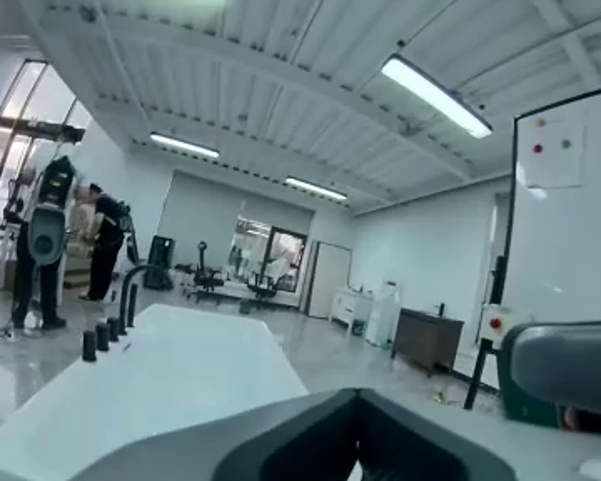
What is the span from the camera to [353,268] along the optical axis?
16.388ft

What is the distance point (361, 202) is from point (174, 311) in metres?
3.845

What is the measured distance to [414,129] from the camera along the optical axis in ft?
7.832

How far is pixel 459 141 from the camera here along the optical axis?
8.024ft

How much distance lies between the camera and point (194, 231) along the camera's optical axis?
189.04 inches

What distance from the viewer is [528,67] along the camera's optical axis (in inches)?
49.01

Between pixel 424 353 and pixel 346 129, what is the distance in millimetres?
2940

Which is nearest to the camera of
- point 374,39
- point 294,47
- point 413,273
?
point 374,39

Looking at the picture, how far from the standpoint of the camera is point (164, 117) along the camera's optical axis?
3.716 m

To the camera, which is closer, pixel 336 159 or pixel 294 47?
pixel 294 47

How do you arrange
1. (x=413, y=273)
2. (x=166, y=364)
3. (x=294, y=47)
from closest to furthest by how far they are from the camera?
(x=166, y=364) → (x=294, y=47) → (x=413, y=273)

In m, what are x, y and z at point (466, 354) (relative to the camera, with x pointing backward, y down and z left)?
(-2.388, 1.370, -1.959)

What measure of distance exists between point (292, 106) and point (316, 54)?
0.894 metres

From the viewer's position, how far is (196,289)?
4.920 meters

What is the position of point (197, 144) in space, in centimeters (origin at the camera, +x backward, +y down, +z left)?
(-397.7, -152.9, 165.7)

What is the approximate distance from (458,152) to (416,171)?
85.0cm

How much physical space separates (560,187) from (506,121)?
6.899ft

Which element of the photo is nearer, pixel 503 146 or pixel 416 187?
pixel 503 146

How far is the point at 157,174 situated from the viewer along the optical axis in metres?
4.692

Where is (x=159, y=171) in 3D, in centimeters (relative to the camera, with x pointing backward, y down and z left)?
(-470.0, -133.8, 270.5)

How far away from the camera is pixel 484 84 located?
5.274 feet

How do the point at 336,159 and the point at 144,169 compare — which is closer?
the point at 336,159

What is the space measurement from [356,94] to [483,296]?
279.5cm
